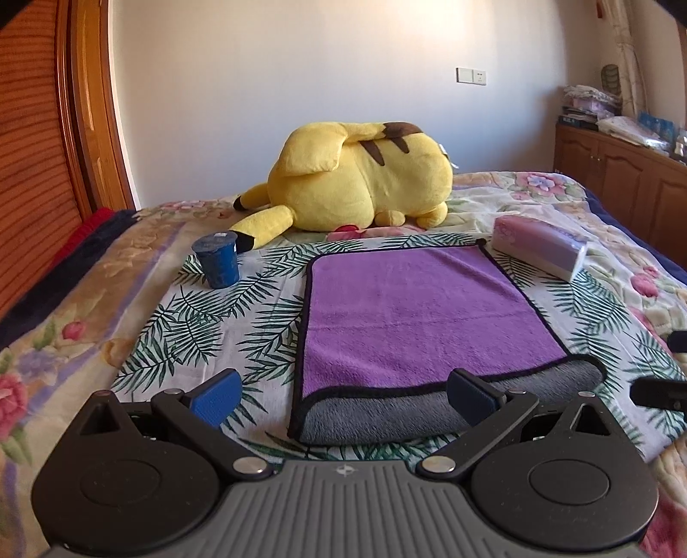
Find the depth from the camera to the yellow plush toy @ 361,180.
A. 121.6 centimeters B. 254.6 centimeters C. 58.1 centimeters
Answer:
C.
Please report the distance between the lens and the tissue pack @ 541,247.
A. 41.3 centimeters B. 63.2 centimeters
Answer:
A.
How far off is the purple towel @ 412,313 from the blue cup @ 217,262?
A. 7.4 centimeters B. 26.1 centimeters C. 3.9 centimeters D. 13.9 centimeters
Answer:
B.
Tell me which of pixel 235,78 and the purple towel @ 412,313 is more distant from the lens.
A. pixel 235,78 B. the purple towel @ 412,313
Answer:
A.
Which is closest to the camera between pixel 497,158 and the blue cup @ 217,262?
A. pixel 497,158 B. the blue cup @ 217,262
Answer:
B.
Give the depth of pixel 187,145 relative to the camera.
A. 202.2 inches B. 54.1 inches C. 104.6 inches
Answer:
B.
